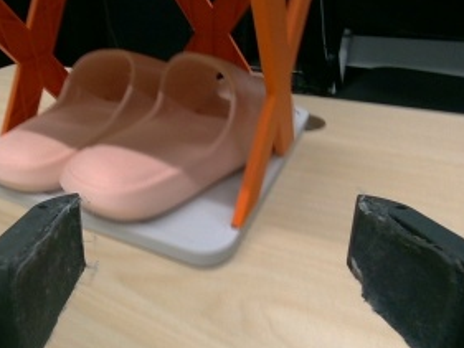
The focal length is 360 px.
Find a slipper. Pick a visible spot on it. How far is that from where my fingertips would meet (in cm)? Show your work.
Where the fingertips would meet: at (212, 210), depth: about 11.2 cm
Slipper: at (106, 98), depth: about 37.5 cm
Ahead = object depth - fingertip depth = 37.5 - 11.2 = 26.3 cm
Right of the fingertips: about -9.0 cm
Down from the fingertips: about -10.2 cm
Total distance = sqrt(ahead^2 + right^2 + down^2) = sqrt(26.3^2 + (-9.0)^2 + (-10.2)^2) = 29.6 cm
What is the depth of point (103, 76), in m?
0.357
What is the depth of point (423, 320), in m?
0.070
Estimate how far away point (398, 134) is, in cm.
36.2
